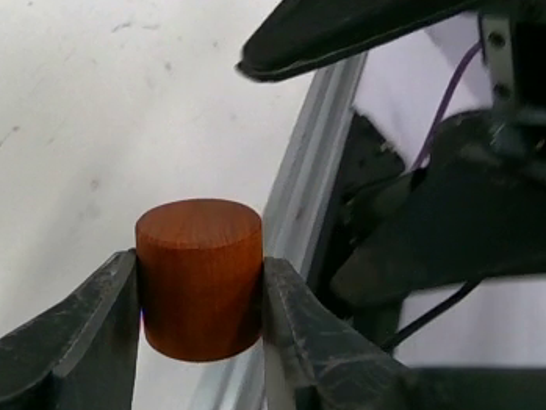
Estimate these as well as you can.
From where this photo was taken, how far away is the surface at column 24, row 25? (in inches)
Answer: It's 12.0 inches away.
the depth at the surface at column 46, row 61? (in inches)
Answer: I'd estimate 12.2 inches.
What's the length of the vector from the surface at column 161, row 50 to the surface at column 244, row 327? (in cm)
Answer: About 27.3 centimetres.
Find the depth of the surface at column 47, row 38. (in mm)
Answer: Maybe 314 millimetres.
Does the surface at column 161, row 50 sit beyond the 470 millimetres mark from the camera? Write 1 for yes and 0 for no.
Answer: 0
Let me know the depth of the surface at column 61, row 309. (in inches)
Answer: That's 4.0 inches.
